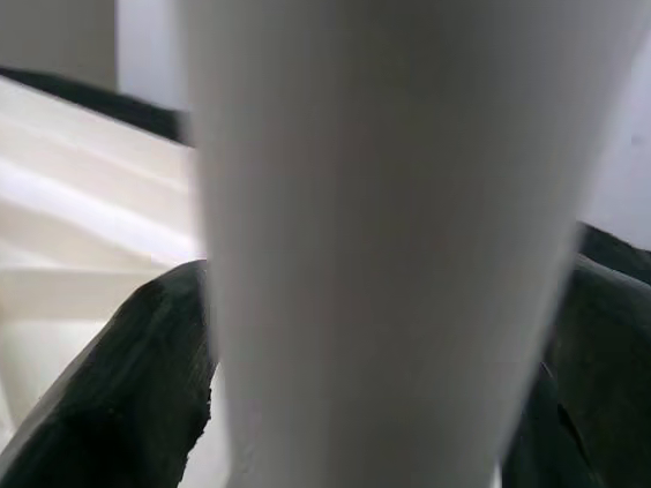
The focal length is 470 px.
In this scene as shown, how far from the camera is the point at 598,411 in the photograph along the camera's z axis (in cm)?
6.9

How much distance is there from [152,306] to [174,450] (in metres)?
0.02

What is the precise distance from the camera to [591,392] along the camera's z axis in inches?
2.71

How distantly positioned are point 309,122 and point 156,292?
37mm

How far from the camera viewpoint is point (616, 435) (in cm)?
6.7

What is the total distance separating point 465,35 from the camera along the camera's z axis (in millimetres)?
56

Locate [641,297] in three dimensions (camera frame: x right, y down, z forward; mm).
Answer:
(47, 8, 68)

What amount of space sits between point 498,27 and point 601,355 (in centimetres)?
4.9

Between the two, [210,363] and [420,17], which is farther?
[210,363]

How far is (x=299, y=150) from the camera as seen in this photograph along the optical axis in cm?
6.4

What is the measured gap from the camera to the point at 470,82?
0.06m

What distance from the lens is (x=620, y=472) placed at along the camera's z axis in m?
0.07

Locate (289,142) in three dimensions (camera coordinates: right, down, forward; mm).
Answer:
(-5, -15, 66)

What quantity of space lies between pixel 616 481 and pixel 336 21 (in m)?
0.07

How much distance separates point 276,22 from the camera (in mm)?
64
